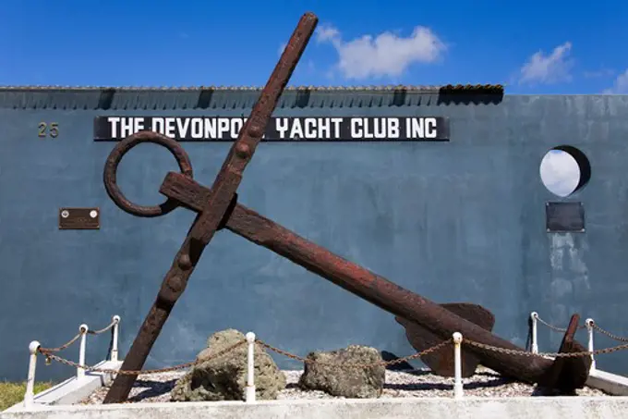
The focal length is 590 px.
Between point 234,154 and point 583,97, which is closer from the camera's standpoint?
point 234,154

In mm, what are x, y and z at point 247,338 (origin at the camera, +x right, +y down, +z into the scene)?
(-535, 1040, 4809)

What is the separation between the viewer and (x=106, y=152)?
25.8 feet

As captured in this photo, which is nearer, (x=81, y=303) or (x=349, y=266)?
(x=349, y=266)

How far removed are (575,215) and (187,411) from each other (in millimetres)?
5732

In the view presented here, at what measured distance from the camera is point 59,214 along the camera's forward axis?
25.5ft

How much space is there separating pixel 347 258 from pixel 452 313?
7.78 ft

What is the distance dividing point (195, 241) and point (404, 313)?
1940mm

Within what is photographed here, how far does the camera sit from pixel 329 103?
26.3 feet

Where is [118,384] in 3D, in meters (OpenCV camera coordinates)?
(-1.60, 1.43, 4.85)

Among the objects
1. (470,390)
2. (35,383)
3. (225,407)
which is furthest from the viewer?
(35,383)

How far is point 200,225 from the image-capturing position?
4.79 meters

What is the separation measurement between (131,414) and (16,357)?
12.4 feet

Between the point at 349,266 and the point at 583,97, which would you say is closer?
the point at 349,266

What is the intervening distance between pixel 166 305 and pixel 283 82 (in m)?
2.05

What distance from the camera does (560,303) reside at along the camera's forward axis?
308 inches

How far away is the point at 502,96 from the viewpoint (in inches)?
317

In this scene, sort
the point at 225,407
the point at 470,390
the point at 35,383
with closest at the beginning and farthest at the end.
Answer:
the point at 225,407
the point at 470,390
the point at 35,383

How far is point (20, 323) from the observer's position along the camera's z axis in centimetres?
762

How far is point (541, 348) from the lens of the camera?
25.4 ft

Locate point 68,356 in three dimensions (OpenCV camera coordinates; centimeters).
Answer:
(-314, 188, 759)

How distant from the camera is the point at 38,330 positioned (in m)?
7.64

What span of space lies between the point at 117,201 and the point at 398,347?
434cm
